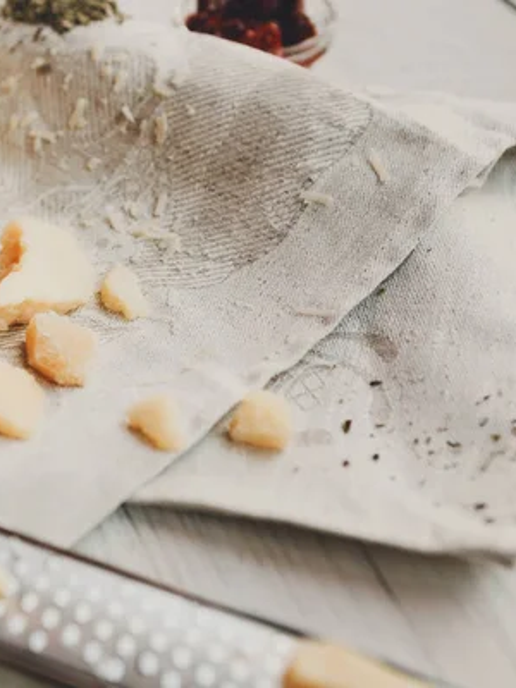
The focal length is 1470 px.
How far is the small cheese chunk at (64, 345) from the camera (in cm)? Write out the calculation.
Endpoints: (25, 332), (94, 356)
Real size ≈ 2.4 cm
Size in the image = √((94 - 25)² + (356 - 332)²) = 73 px
Depth = focal length · real size / size in the image = 1470 · 2.4 / 73 = 48.3 cm
